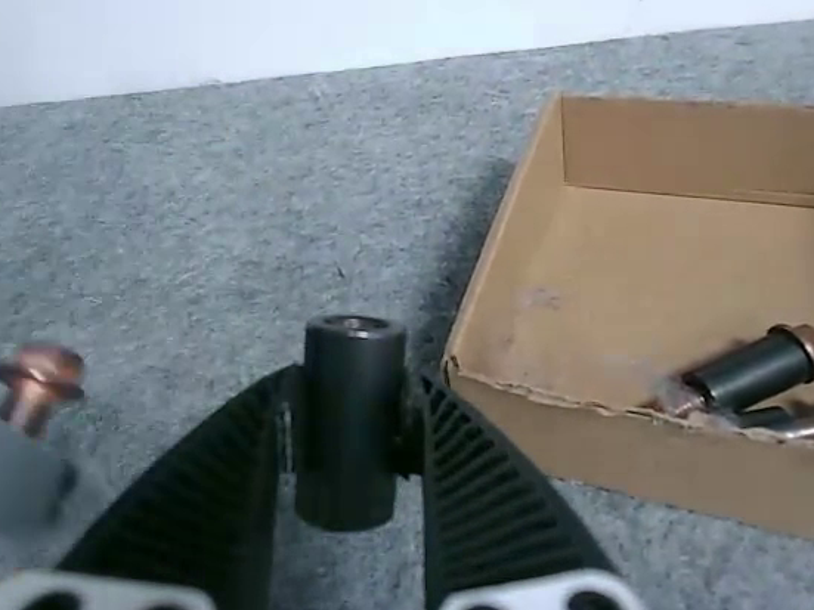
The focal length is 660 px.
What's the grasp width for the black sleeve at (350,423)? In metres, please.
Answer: 0.020 metres
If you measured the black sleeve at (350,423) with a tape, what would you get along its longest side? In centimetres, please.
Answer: 3.9 centimetres
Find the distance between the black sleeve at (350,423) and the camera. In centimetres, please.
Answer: 11.9 centimetres
